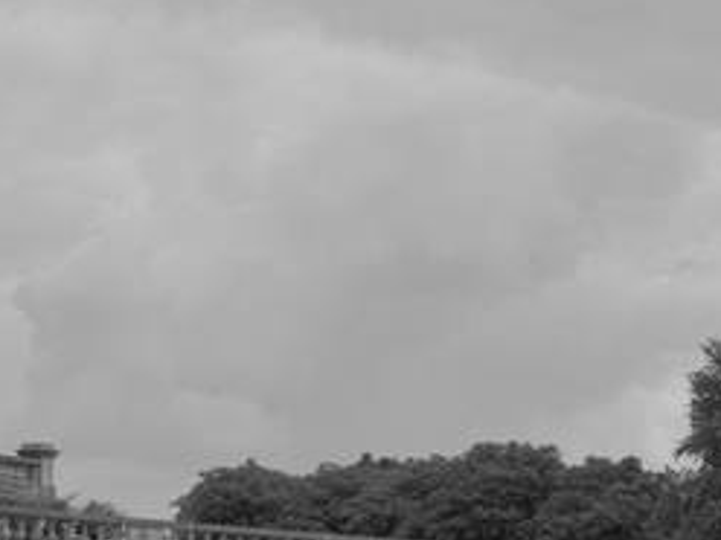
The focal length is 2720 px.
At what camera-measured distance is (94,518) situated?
40.7 metres

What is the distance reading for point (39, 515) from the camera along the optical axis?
40.4 m

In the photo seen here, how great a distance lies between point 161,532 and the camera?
135ft

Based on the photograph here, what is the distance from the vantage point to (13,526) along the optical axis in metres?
40.7
